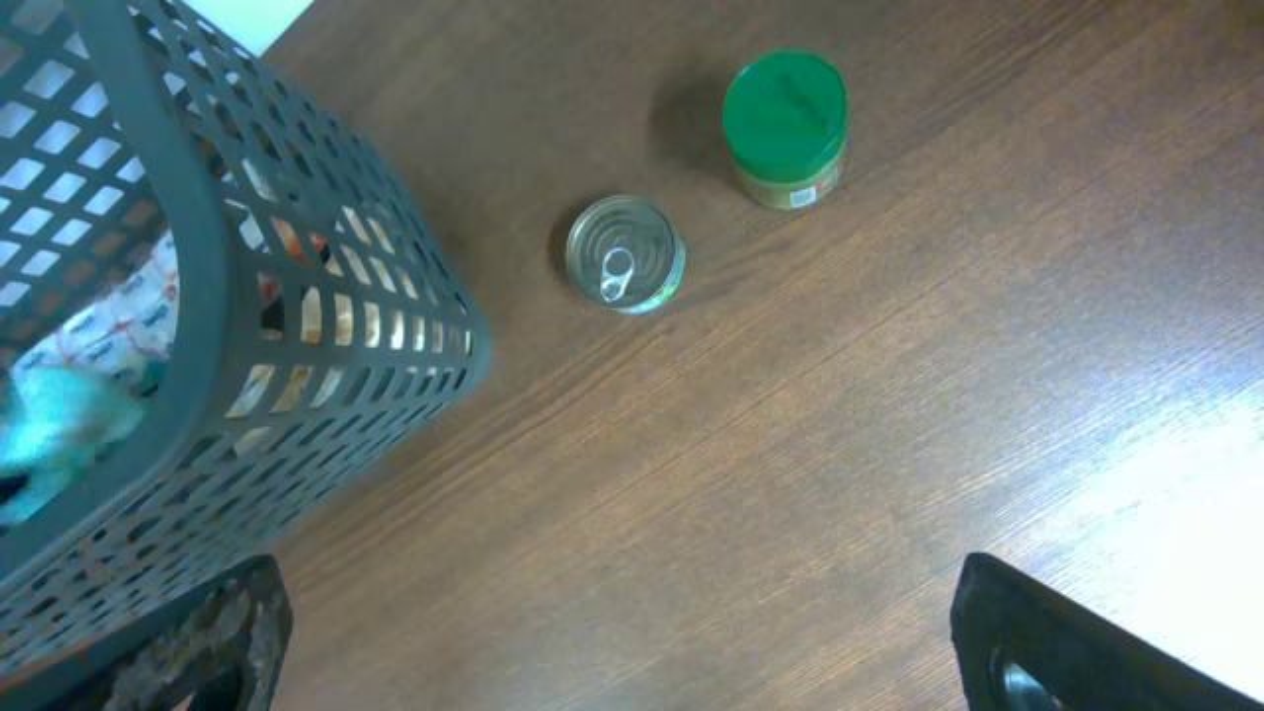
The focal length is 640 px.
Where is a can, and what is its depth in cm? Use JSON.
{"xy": [625, 253], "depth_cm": 42.0}
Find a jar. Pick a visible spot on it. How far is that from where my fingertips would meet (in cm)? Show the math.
Where the fingertips would meet: at (624, 588), depth: about 9.5 cm
Jar: at (787, 125), depth: about 34.2 cm
Forward = object depth - fingertip depth = 34.2 - 9.5 = 24.7 cm
Right of the fingertips: about 8.6 cm
Down from the fingertips: about -15.7 cm
Straight-line distance = sqrt(forward^2 + right^2 + down^2) = sqrt(24.7^2 + 8.6^2 + (-15.7)^2) = 30.5 cm
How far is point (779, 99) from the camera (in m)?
0.343
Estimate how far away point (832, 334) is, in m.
0.411
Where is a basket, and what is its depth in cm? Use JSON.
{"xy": [297, 257], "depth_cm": 27.1}
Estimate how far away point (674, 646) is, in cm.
42.9
